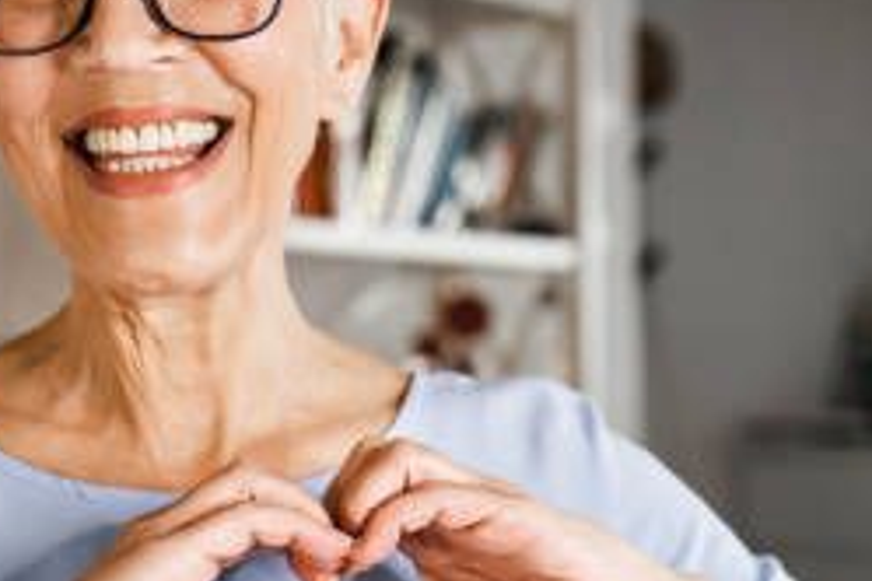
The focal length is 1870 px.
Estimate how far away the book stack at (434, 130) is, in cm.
240.2
